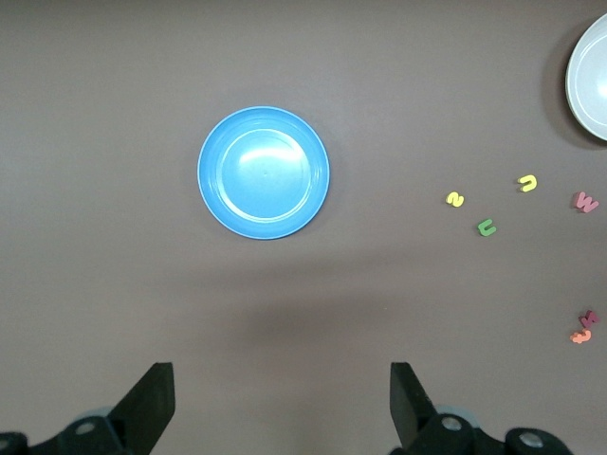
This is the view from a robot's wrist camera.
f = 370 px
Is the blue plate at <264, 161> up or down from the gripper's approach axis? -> up
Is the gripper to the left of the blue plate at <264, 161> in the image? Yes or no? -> no
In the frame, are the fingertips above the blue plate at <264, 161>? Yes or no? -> no
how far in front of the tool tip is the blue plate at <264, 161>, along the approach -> 415 millimetres
